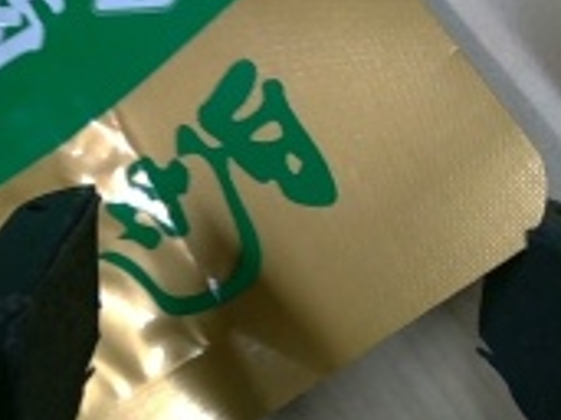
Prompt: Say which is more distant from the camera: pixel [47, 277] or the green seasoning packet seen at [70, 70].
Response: The green seasoning packet seen at [70, 70]

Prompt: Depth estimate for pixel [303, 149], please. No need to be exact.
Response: About 11 centimetres

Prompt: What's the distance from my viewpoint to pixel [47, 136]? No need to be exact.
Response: About 13 centimetres

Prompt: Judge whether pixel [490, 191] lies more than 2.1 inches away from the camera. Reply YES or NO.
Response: YES

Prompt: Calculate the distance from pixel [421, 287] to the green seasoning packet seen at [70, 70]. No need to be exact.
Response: About 7 centimetres

